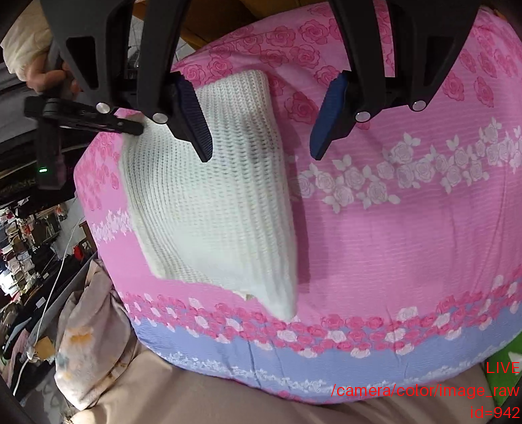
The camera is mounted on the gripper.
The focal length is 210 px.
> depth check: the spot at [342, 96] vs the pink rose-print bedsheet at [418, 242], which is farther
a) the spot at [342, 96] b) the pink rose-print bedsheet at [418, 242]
b) the pink rose-print bedsheet at [418, 242]
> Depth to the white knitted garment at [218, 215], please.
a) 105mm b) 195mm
b) 195mm
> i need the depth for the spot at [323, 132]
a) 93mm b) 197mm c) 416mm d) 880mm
a) 93mm
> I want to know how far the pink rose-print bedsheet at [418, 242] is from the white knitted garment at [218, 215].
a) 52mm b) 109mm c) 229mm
c) 229mm
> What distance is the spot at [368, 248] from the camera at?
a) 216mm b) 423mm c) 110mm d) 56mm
a) 216mm
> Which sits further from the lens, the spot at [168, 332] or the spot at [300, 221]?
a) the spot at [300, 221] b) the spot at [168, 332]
b) the spot at [168, 332]
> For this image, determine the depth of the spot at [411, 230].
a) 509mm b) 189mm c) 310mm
b) 189mm
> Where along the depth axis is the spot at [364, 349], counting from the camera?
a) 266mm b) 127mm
a) 266mm
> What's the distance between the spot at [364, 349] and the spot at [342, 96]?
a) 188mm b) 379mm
b) 379mm
